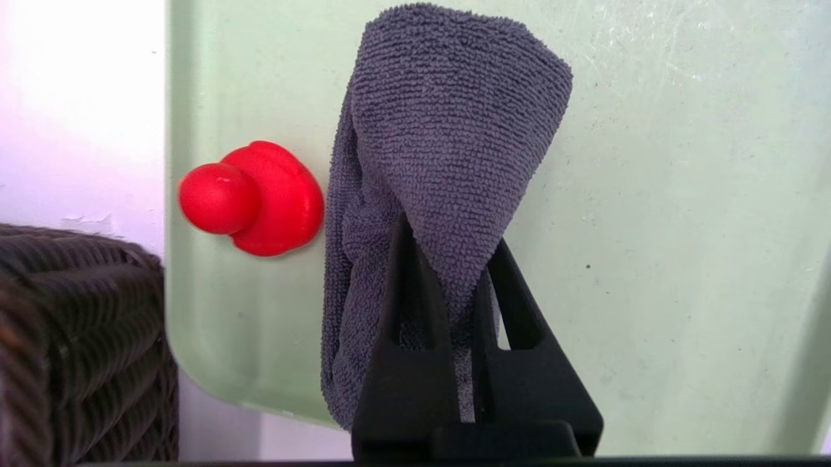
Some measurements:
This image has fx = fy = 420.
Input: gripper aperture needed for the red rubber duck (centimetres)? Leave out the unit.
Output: 4.6
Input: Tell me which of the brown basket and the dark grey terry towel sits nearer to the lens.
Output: dark grey terry towel
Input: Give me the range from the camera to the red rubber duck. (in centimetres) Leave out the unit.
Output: 15.4
